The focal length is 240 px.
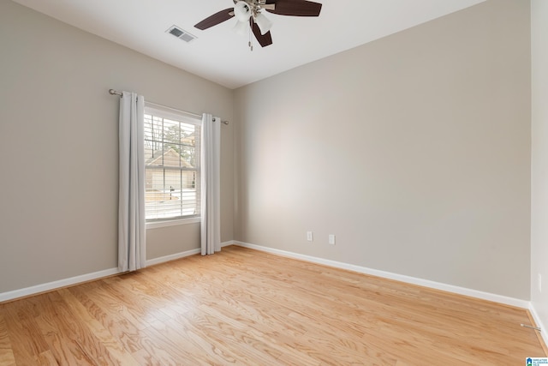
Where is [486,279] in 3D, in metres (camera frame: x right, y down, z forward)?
(2.04, 0.92, 2.28)

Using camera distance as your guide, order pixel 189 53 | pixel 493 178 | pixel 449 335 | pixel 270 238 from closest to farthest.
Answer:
pixel 449 335 < pixel 493 178 < pixel 189 53 < pixel 270 238

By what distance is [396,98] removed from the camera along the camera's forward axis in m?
2.77

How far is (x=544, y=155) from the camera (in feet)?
5.76

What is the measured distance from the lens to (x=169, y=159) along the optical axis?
3568mm

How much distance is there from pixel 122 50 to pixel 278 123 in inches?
90.5

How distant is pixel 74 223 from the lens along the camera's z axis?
2666mm

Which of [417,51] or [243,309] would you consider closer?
[243,309]

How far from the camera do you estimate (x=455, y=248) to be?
2422 mm

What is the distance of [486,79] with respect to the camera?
2.28 meters

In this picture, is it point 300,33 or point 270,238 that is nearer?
point 300,33

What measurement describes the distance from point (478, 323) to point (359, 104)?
2.47 metres

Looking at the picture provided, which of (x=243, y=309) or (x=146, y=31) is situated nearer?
(x=243, y=309)

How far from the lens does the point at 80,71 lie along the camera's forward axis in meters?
2.72

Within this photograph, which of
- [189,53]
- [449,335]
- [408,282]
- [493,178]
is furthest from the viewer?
[189,53]

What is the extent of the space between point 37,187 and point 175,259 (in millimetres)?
1857

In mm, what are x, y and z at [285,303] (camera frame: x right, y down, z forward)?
(109, 1130, 2238)

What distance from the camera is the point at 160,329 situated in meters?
1.82

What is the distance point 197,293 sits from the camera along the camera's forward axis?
8.00 ft

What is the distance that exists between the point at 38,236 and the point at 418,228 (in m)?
4.01

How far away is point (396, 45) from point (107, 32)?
3.38m

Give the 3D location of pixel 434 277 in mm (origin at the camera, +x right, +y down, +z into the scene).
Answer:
(1710, 1003, 2527)

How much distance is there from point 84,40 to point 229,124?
2246 millimetres
